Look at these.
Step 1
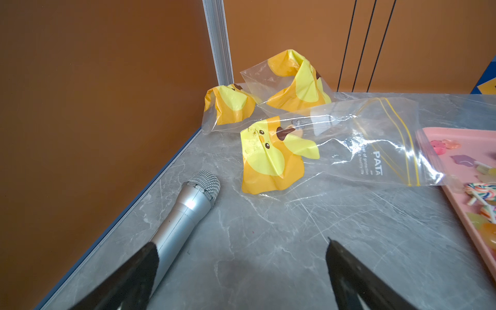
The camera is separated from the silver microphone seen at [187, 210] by 20 centimeters.
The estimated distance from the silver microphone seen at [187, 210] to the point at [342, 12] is 51 centimeters.
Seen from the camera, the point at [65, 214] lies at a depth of 22 centimeters.
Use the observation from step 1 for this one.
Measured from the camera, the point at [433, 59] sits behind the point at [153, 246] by 30 centimeters.
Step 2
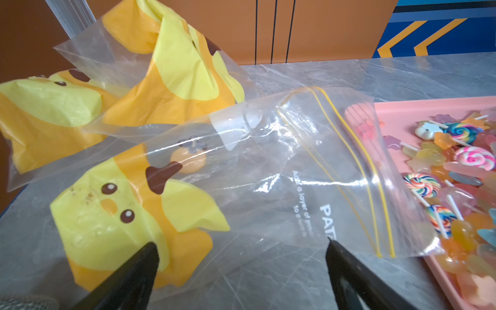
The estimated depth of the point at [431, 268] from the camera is 13 centimeters.
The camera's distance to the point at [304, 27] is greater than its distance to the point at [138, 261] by 29 centimeters.
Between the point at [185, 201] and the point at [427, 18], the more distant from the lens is the point at [427, 18].
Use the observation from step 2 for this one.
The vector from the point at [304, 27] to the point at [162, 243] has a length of 43 centimeters.
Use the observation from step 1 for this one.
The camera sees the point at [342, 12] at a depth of 40 centimeters.
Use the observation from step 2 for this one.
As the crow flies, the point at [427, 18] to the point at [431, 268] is 48 centimeters.
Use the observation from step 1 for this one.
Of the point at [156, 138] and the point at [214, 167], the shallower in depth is the point at [214, 167].
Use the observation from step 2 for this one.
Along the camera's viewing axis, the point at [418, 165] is 19 centimeters out.
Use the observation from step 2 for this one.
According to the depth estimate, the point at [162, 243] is 10 centimeters from the camera.
